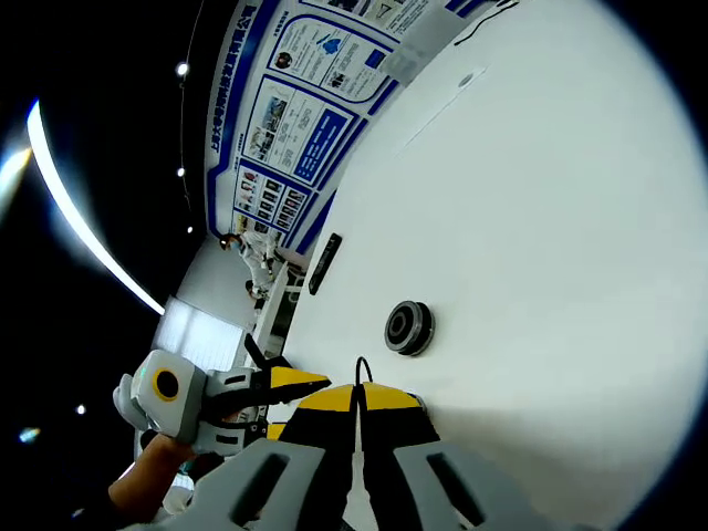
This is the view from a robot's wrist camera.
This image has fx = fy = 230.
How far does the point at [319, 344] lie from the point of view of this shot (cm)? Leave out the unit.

39.0

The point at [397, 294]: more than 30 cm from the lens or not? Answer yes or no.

no

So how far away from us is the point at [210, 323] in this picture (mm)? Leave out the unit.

3487

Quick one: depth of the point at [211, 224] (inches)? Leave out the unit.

144.3

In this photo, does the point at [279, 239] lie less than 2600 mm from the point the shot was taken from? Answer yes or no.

no

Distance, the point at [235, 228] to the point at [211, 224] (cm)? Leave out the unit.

55.9

